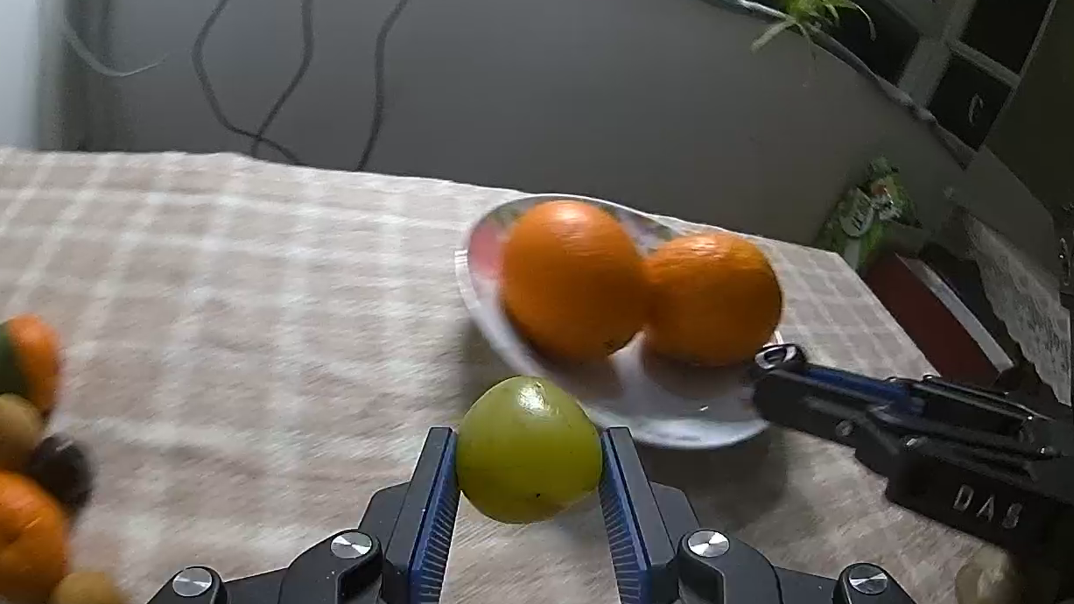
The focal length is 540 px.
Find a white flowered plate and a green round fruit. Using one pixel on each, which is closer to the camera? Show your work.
White flowered plate: at (669, 403), depth ~ 25.0 cm
Green round fruit: at (528, 443), depth ~ 11.0 cm
Depths: 11.0 < 25.0
Answer: green round fruit
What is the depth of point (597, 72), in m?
0.61
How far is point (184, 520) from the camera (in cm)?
14.2
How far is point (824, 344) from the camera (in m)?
0.36
